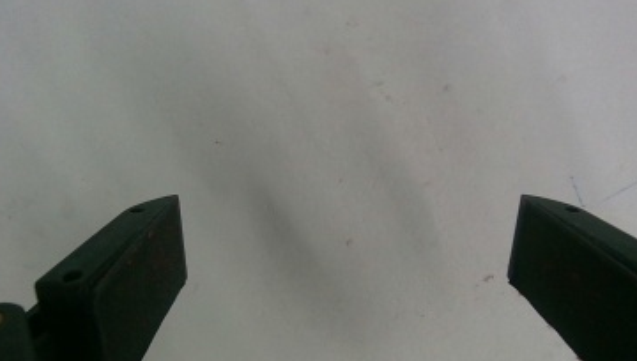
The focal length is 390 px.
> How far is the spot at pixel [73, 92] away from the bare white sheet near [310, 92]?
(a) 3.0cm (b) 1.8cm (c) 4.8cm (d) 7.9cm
(d)
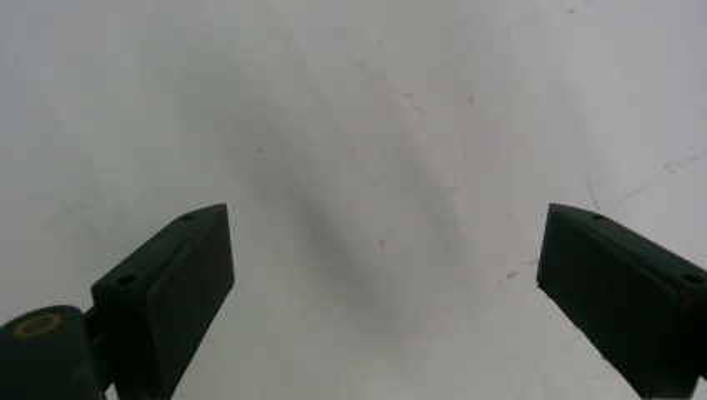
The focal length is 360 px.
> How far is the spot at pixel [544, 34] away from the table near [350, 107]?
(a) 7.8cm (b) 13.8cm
(a)
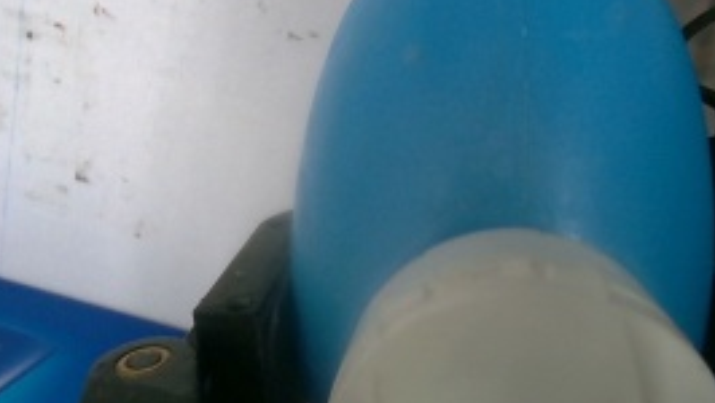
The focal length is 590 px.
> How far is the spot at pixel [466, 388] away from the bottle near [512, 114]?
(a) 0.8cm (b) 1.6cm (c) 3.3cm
(c)
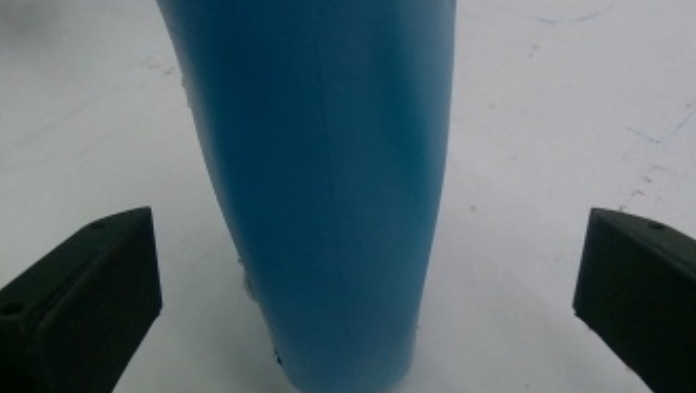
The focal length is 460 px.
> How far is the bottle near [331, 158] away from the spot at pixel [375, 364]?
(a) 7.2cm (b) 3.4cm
(a)
